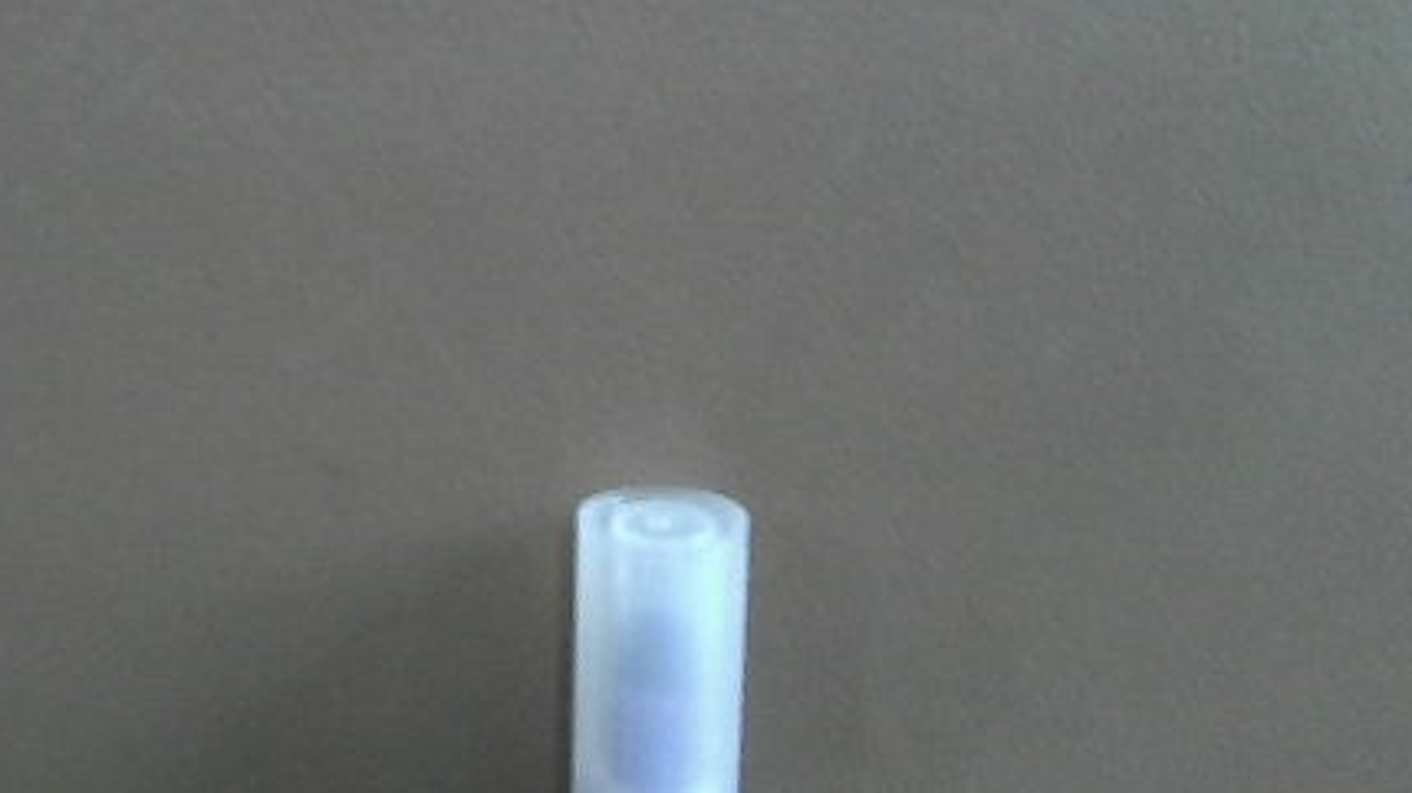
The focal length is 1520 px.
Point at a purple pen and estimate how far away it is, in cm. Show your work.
Location: (659, 554)
Endpoints: (575, 738), (740, 742)
Span in pixels = √((740 − 575)² + (742 − 738)²) = 165 px
Real span ≈ 1.5 cm
Distance = focal length × real span / span in pixels = 1520 × 1.5 / 165 = 13.8 cm
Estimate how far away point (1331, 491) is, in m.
0.148
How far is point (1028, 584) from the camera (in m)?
0.149
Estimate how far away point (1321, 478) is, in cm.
14.8
